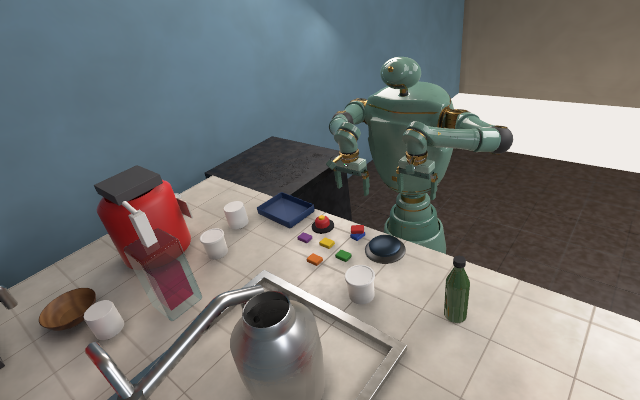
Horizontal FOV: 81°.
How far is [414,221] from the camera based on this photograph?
1.952 m

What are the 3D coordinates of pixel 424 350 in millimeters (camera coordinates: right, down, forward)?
(287, 414, 1041)

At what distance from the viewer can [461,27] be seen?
4.859 m

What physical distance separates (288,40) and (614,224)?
2625 mm

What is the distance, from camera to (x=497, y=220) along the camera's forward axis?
2855 mm

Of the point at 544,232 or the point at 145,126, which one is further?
the point at 544,232

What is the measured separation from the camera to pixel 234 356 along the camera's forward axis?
0.843 meters

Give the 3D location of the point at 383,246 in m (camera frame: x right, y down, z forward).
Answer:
(0.231, 0.169, 1.376)

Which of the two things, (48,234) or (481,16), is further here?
(481,16)

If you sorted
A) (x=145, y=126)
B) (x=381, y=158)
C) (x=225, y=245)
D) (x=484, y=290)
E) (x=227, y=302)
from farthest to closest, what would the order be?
(x=145, y=126) → (x=381, y=158) → (x=225, y=245) → (x=484, y=290) → (x=227, y=302)

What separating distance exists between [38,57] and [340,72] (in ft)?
7.067

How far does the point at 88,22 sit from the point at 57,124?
19.14 inches

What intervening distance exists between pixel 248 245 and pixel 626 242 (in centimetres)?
249.1

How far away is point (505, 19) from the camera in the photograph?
14.921ft

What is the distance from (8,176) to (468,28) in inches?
198.20

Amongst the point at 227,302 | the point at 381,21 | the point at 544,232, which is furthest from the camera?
the point at 381,21

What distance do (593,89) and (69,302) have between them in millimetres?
5271

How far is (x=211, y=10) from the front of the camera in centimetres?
217.0

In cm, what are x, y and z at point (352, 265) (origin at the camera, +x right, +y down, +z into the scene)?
(11.7, 23.6, 136.6)

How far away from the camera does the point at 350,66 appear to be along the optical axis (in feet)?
10.796

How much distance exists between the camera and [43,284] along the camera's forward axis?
1.514m

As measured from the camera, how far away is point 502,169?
3462 mm

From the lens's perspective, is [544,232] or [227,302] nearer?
[227,302]
